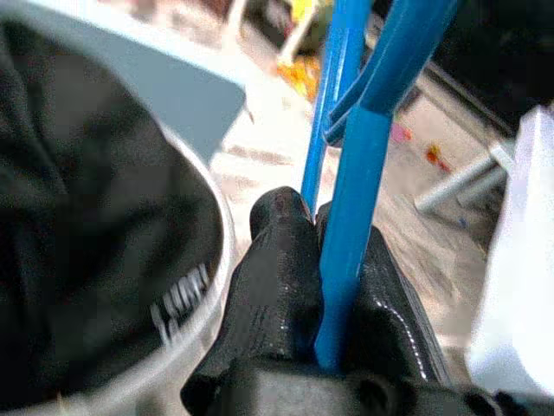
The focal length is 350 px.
<question>Which one is more distant from the lens: the spot at column 363, row 139 or the spot at column 103, row 44?</question>
<answer>the spot at column 103, row 44</answer>
<question>Which one is more distant from the lens: the spot at column 27, row 335 or the spot at column 529, row 335?</question>
<answer>the spot at column 529, row 335</answer>
<question>Which one is more distant from the lens: the spot at column 354, row 357 or the spot at column 133, row 365?</question>
<answer>the spot at column 133, row 365</answer>
<question>Next, the distance between the spot at column 133, row 365 and the spot at column 139, row 247. Answer in cm.</question>
<answer>7.7 cm</answer>
